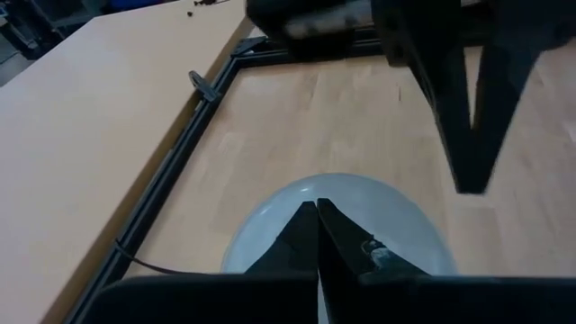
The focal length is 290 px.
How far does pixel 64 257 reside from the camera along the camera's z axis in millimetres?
307

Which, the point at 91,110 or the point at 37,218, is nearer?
the point at 37,218

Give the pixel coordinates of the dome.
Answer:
(269, 229)

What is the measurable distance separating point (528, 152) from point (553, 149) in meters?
0.019

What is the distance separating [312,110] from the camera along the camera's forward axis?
0.382 meters

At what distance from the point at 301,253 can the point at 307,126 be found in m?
0.308

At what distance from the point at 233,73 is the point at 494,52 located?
432 mm

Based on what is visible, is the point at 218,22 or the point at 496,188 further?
the point at 218,22

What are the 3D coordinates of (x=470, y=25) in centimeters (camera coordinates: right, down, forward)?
(6.4, -4.8, 10.1)

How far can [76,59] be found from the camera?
67.9cm

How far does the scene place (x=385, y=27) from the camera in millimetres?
115

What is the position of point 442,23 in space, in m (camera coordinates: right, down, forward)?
(0.054, -0.050, 0.103)

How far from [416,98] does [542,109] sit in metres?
0.120

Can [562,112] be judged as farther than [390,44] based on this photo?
Yes

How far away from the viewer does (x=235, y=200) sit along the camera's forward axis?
1.044ft

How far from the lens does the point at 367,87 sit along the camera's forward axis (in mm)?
382

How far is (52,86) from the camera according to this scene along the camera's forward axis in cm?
61.0

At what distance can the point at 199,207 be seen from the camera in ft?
1.068
